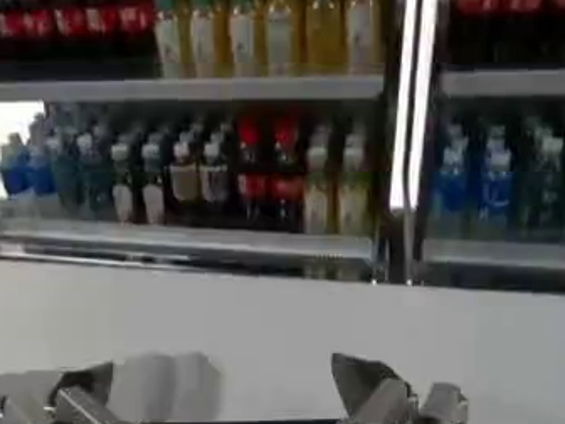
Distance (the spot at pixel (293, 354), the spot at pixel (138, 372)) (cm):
9
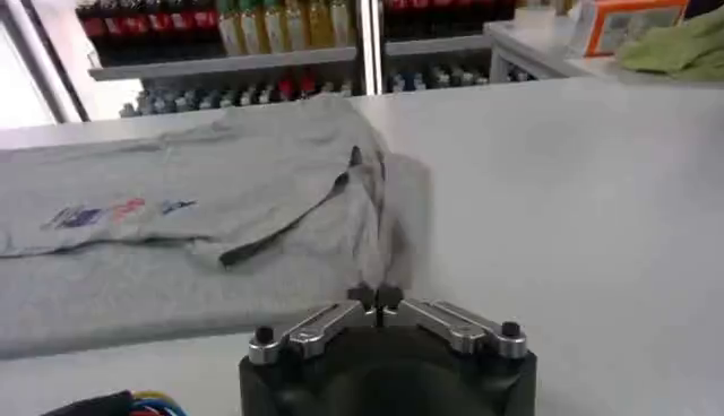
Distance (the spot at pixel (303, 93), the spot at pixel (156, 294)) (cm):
117
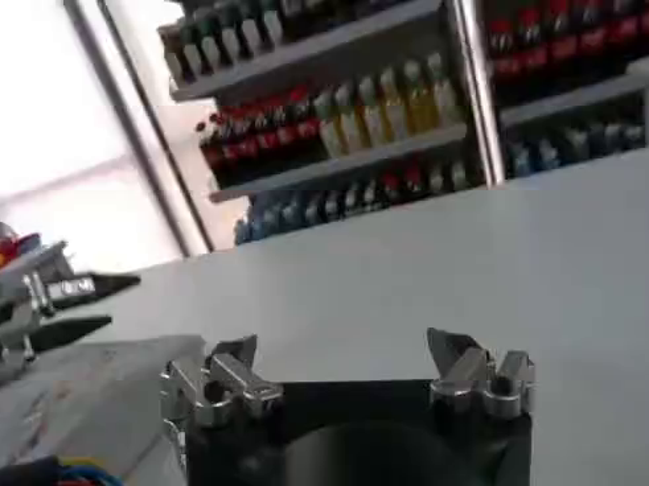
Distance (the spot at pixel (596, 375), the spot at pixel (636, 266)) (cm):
13
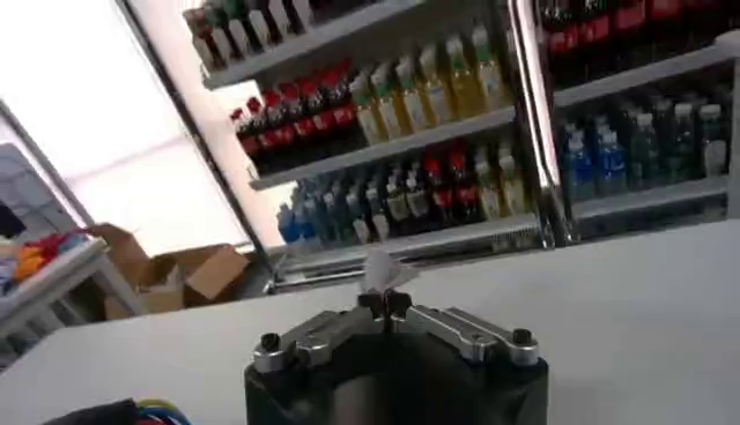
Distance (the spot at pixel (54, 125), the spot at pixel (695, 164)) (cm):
305
